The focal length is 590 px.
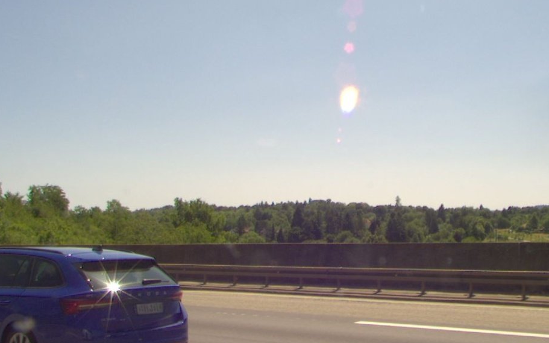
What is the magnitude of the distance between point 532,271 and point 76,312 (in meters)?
12.3

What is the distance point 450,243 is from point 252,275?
630cm

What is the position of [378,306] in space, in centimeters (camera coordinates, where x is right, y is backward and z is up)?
(251, -1393, -314)

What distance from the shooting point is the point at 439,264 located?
53.2 feet

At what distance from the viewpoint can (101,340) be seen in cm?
586

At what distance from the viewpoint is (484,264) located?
50.7ft

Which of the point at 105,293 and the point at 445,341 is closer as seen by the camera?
the point at 105,293

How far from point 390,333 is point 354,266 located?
26.4 feet

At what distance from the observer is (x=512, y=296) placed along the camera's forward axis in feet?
46.8

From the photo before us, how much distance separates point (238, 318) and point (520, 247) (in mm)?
7830

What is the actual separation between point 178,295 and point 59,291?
4.00 ft

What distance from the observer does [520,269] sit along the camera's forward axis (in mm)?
14869

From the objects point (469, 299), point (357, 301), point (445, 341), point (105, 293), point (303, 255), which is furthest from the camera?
point (303, 255)

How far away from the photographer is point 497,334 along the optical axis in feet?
30.6

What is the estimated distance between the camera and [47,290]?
641cm

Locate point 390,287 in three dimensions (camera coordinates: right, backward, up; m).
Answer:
(3.44, -17.03, -3.29)

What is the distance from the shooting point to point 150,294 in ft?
20.7

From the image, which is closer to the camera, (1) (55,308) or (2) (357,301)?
(1) (55,308)

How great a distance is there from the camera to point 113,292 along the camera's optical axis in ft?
19.8

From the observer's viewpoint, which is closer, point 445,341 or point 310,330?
point 445,341

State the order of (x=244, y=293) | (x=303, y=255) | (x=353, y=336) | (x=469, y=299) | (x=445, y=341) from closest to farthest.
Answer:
(x=445, y=341) < (x=353, y=336) < (x=469, y=299) < (x=244, y=293) < (x=303, y=255)

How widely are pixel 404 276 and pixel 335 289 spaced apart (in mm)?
2411

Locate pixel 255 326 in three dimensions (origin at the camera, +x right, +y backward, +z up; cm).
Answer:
(-34, -1071, -273)
